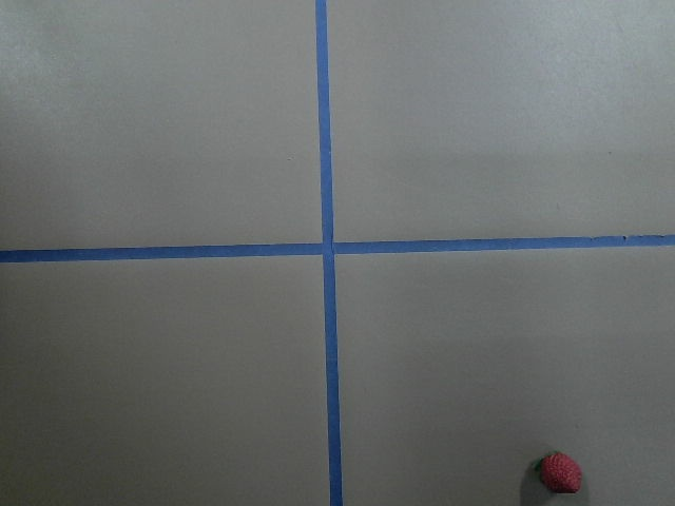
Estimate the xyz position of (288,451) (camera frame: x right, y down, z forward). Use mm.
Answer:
(-41, 160, 402)

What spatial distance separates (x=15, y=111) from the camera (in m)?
0.416

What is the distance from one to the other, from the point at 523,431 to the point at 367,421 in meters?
0.133

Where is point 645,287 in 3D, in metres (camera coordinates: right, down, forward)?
(0.272, 0.028, 0.433)

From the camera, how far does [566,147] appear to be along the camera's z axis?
0.441 m

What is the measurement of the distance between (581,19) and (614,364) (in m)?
0.315

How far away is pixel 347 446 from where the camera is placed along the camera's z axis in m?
0.404

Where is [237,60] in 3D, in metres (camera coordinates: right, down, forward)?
(-0.088, -0.172, 0.431)

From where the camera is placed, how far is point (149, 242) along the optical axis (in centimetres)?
41.2

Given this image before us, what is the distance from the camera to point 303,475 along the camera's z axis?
1.314 feet

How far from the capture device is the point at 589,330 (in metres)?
0.426

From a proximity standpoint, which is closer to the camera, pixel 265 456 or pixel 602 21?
pixel 265 456

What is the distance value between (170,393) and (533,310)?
0.314 m

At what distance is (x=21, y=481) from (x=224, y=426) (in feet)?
0.541

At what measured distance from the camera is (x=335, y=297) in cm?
41.6

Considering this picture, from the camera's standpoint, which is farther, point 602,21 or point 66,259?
point 602,21

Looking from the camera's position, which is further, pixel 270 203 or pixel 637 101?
pixel 637 101

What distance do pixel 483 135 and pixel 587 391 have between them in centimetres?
24.0

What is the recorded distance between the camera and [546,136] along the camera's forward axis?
0.441m

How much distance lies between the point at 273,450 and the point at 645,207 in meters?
0.389

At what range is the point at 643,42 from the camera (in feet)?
1.491
